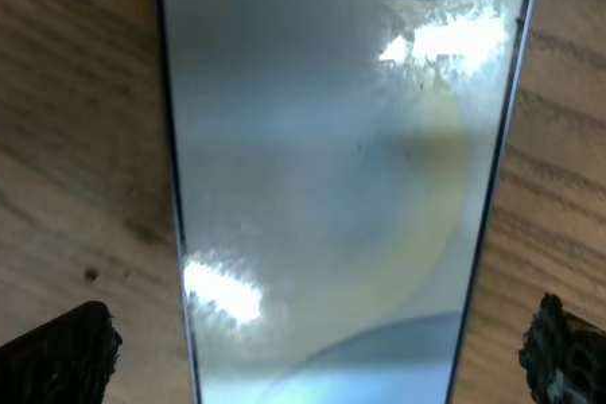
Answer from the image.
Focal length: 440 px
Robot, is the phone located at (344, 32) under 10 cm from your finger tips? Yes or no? yes
